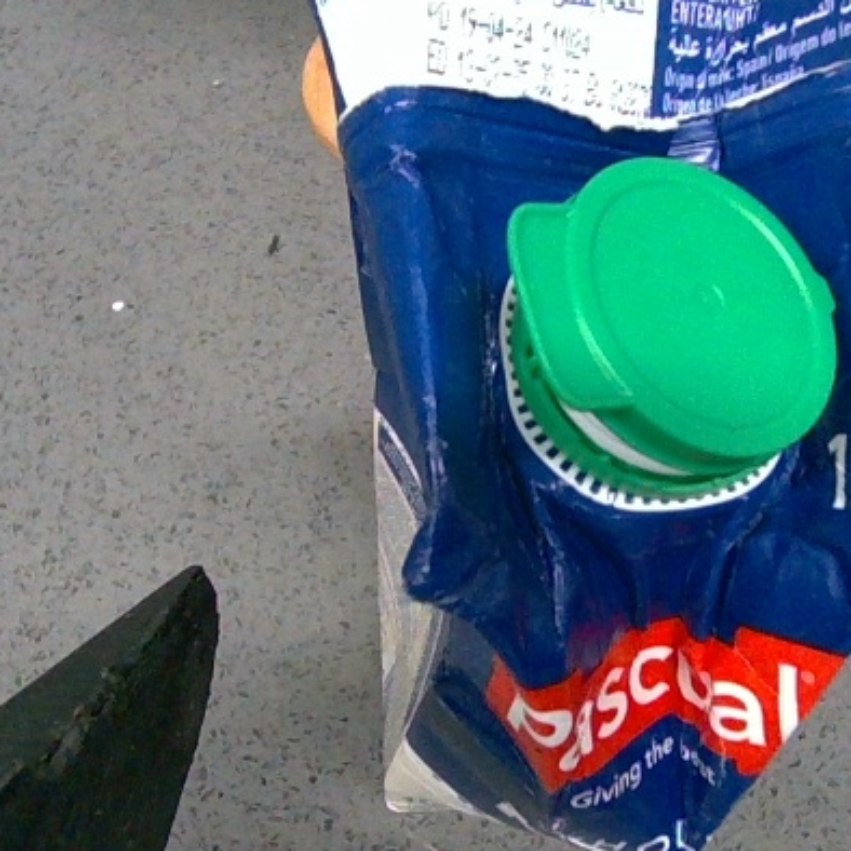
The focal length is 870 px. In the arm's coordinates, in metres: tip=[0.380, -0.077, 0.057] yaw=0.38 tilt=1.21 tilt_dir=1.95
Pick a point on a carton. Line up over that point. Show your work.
Carton: at (666, 458)
Going straight down, the gripper lands at: (575, 604)
Gap right in the image ≈ 0.004 m
Gap up in the image ≈ -0.004 m
Image right, in the arm's axes = (cos(yaw), sin(yaw)) = (cos(0.38), sin(0.38)) = (0.929, 0.371)
Image up, in the arm's axes = (-sin(yaw), cos(yaw)) = (-0.371, 0.929)
Move = gap right × image right + gap up × image up = 0.004 × (0.929, 0.371) + (-0.004) × (-0.371, 0.929) = (0.005, -0.002) m
New position = tip + move = (0.380, -0.077) + (0.005, -0.002) = (0.385, -0.079) m
Distance to move = √(0.005² + (-0.002)²) = 0.005 m
Lined up to begin with (within 0.02 m)? 0.005 < 0.02, so yes
